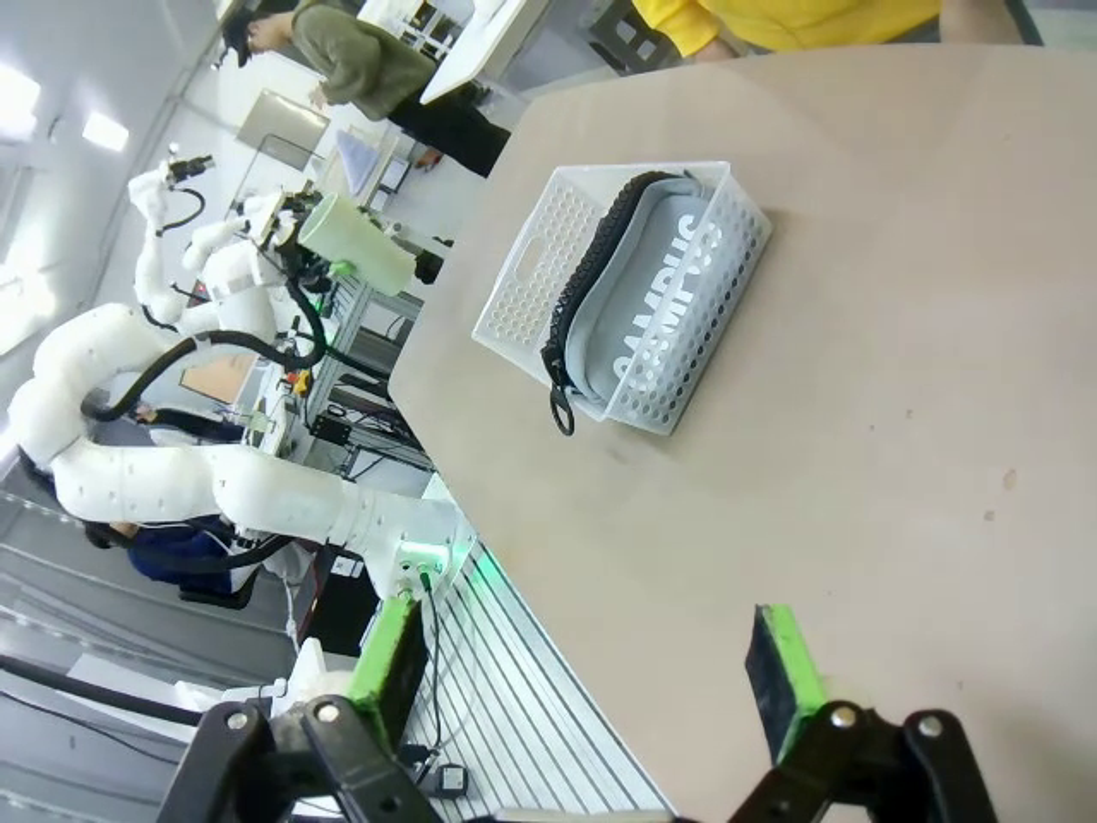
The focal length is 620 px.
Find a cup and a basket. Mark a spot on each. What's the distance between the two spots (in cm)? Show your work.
Cup: pixel (353, 239), depth ~ 81.2 cm
Basket: pixel (566, 239), depth ~ 67.4 cm
Difference in the image plane ~ 29.7 cm
Depth difference = 81.2 - 67.4 = 13.8 cm
Total distance = sqrt(difference in the image plane**2 + depth difference**2) = sqrt(29.7**2 + 13.8**2) = 32.7 cm
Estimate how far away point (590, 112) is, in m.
0.80
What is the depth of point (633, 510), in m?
0.49
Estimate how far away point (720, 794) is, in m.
0.33
